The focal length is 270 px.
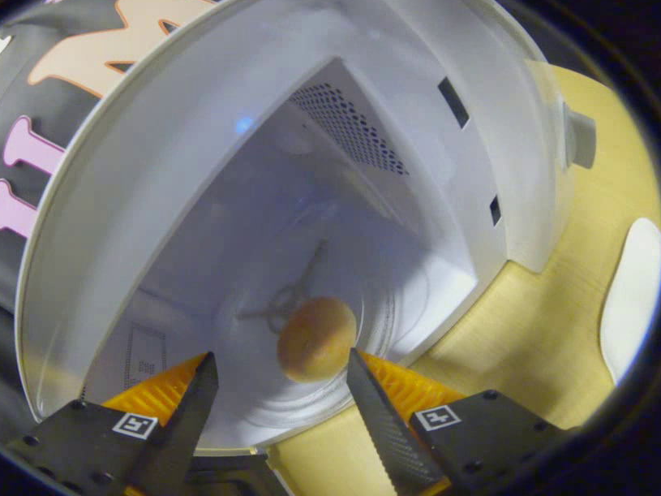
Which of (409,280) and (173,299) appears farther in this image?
(173,299)

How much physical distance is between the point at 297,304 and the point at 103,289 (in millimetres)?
220

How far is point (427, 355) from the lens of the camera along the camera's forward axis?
8.11 inches

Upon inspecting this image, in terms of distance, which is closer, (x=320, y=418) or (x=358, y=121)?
(x=358, y=121)

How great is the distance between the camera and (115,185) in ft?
0.135

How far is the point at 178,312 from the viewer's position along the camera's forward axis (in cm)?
30.3

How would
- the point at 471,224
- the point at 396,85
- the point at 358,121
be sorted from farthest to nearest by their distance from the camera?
the point at 471,224 > the point at 358,121 > the point at 396,85

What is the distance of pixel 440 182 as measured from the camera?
0.103m

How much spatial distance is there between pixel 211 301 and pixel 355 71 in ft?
1.152

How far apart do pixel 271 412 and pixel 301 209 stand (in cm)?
27.5

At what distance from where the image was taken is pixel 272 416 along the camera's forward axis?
20.5 cm

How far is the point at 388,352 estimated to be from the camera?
0.630 feet

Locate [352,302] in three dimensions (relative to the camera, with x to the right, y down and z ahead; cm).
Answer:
(2.1, 5.5, 22.9)

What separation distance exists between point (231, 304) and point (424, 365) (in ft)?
0.816

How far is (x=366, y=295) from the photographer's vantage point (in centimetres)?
22.6

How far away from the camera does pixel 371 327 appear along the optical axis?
20.8 cm

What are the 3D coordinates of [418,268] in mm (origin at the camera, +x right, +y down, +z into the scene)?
(76, 19, 213)
